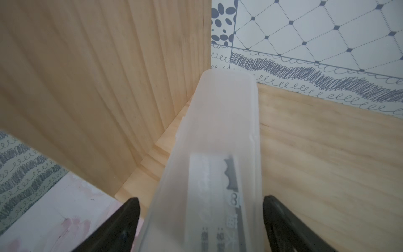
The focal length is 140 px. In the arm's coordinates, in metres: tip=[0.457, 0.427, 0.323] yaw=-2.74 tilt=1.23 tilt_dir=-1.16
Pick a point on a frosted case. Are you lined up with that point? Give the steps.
Frosted case: at (220, 122)
Going straight down, the gripper lands at: (200, 203)
Offset right in the image ≈ 0.020 m
Offset up in the image ≈ 0.068 m
Image right, in the arm's axes = (cos(yaw), sin(yaw)) = (cos(-2.74), sin(-2.74)) = (-0.920, -0.391)
Image up, in the arm's axes = (-sin(yaw), cos(yaw)) = (0.391, -0.920)
Move = offset right × image right + offset up × image up = 0.020 × (-0.920, -0.391) + 0.068 × (0.391, -0.920) = (0.008, -0.070) m
Target = tip + move = (0.457, 0.427) + (0.008, -0.070) = (0.465, 0.357) m
Length of the move = √(0.008² + (-0.070)²) = 0.070 m
Lined up (within 0.02 m)? 0.070 ≥ 0.02, so no
